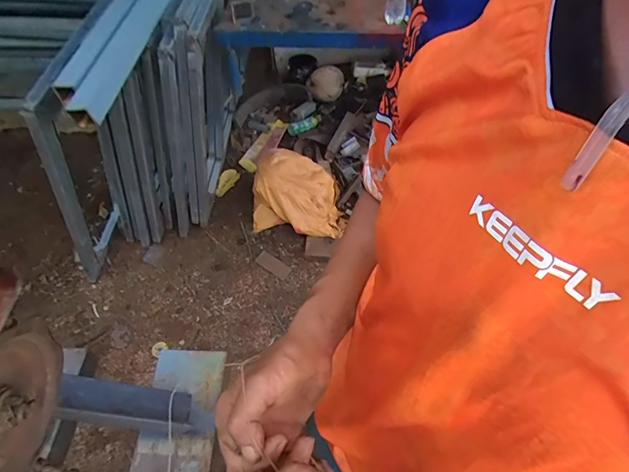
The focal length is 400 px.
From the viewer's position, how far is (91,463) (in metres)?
1.23

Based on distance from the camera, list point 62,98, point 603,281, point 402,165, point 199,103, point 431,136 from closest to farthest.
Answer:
1. point 603,281
2. point 431,136
3. point 402,165
4. point 62,98
5. point 199,103

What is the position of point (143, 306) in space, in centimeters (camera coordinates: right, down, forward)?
(-66.2, 27.2, 156.3)

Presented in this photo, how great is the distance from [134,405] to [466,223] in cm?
47.0

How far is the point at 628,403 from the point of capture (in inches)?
6.04

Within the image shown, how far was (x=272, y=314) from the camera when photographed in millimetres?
1520

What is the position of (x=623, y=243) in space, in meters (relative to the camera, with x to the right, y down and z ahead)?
(0.113, 0.003, 0.147)

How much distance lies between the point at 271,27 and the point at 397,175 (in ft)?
4.33

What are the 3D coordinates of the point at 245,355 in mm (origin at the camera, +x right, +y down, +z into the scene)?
(-248, 427, 1445)

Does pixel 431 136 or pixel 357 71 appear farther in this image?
pixel 357 71

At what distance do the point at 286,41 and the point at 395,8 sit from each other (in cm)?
37.4

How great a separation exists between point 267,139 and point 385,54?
86.0 cm

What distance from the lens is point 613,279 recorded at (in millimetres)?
153

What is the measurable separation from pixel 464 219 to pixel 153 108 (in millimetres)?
1250

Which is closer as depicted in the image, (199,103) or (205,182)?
(199,103)

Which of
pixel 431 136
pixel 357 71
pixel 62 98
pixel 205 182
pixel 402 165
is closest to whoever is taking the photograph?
pixel 431 136

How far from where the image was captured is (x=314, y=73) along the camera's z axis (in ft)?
7.25

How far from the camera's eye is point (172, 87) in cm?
118.7

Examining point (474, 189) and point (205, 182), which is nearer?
point (474, 189)

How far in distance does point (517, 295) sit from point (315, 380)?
0.21m

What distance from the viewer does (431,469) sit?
27.5 centimetres

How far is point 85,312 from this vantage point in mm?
1547

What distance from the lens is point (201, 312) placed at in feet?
5.09
